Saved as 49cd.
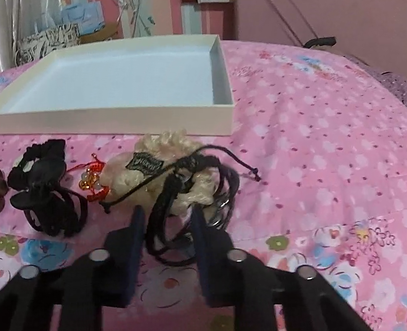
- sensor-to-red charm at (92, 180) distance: 17.5 centimetres
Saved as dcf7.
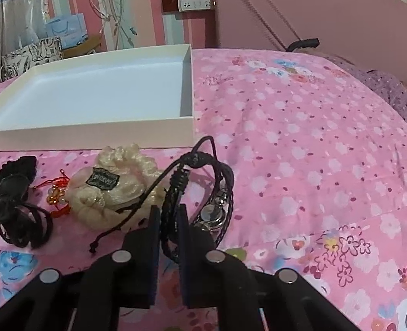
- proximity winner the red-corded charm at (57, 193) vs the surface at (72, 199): the surface at (72, 199)
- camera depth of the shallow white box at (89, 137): 20.7 centimetres
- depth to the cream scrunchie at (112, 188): 14.9 centimetres
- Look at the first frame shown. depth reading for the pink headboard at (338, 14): 78.9 centimetres
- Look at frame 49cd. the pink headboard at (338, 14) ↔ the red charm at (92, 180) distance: 118.6 centimetres
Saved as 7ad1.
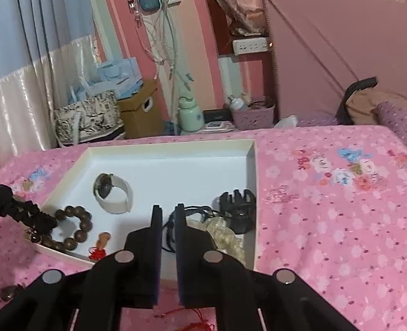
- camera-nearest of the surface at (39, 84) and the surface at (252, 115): the surface at (39, 84)
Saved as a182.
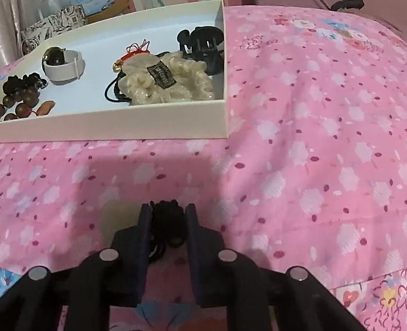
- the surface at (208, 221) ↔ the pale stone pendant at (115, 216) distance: 5.7 centimetres
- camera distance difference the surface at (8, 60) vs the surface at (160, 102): 30.7 centimetres
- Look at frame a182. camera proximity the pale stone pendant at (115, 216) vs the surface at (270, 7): the pale stone pendant at (115, 216)
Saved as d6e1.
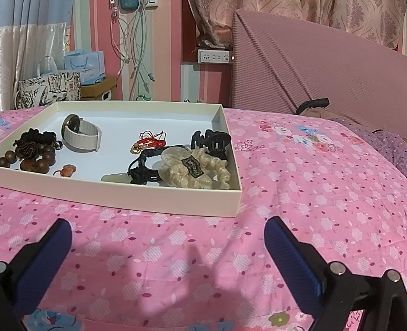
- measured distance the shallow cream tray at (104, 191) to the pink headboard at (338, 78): 117.0 centimetres
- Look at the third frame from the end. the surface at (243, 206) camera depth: 27.1 centimetres
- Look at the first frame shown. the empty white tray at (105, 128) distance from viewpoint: 21.6 centimetres
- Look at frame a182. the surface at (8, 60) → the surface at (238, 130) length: 72.1 centimetres
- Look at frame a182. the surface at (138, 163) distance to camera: 16.0 centimetres
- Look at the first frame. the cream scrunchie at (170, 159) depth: 15.3 centimetres
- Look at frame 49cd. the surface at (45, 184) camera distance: 12.3 centimetres
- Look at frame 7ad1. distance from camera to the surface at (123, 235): 30.3 centimetres
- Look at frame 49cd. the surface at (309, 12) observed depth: 79.4 centimetres
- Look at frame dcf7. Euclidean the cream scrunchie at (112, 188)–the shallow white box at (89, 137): 8.8 centimetres
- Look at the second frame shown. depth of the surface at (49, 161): 20.8 centimetres
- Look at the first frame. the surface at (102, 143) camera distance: 21.5 centimetres
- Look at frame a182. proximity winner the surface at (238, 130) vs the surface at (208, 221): the surface at (208, 221)
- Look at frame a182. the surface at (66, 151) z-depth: 17.8 centimetres
